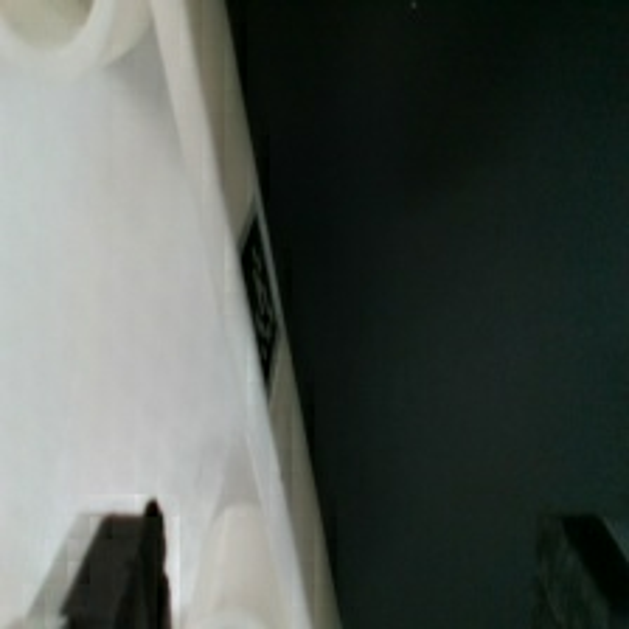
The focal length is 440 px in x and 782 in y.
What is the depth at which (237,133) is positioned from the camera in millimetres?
108

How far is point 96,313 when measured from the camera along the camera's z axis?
0.13 m

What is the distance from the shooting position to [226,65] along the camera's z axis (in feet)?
0.35

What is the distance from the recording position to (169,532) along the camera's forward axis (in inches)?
5.89

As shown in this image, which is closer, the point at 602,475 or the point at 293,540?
the point at 293,540

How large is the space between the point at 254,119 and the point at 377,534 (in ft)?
0.28

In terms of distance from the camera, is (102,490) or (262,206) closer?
(262,206)

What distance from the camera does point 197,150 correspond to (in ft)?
0.29

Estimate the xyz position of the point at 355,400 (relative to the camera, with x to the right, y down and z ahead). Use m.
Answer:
(0.011, 0.016, 0.138)

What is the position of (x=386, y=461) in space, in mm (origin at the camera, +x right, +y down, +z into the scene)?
(22, 28, 143)

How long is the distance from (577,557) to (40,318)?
0.14 meters

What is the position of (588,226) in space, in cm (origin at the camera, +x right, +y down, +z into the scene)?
(7.4, -1.3, 12.3)

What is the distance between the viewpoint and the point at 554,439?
13.9 centimetres

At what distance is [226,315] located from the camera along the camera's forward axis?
98 millimetres

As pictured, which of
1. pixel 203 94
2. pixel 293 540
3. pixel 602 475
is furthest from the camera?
pixel 602 475

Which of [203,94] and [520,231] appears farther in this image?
[520,231]

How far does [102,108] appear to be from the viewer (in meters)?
0.12

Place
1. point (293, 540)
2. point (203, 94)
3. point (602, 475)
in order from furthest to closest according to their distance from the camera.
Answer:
point (602, 475) → point (293, 540) → point (203, 94)

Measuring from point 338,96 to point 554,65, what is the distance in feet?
0.18

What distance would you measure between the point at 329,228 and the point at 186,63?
51 millimetres

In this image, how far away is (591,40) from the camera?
0.11m

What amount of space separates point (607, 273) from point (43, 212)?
15.9 cm

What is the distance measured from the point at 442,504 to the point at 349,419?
0.04 m
